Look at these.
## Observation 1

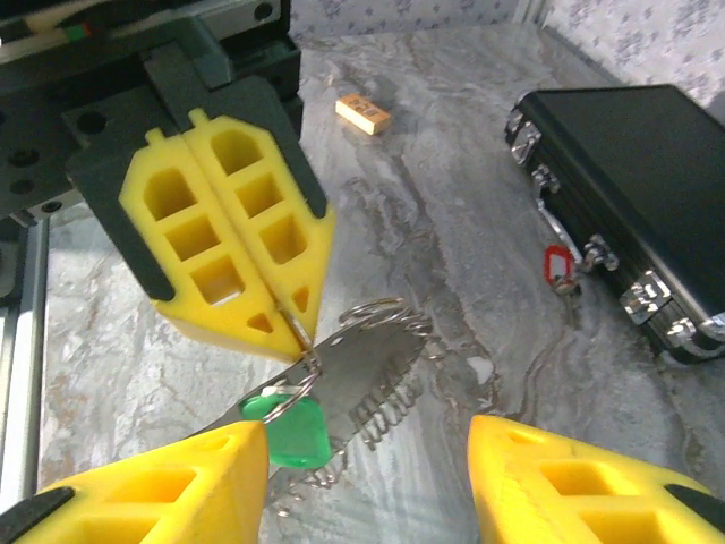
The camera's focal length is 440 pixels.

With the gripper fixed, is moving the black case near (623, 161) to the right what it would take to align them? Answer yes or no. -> no
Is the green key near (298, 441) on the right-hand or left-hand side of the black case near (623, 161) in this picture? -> left
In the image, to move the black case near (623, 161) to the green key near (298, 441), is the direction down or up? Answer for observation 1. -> down
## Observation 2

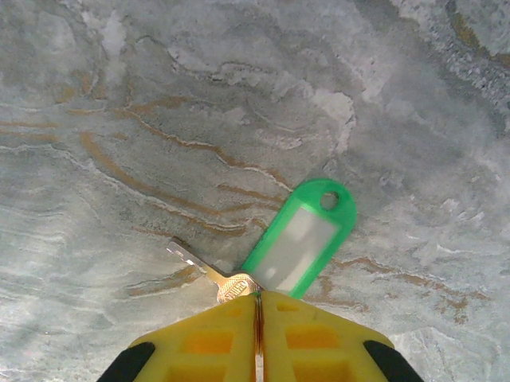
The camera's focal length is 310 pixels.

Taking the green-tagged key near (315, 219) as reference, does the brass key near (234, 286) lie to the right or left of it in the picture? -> left
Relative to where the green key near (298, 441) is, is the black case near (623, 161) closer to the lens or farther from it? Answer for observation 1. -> farther
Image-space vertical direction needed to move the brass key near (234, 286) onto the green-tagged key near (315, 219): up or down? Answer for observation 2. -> up
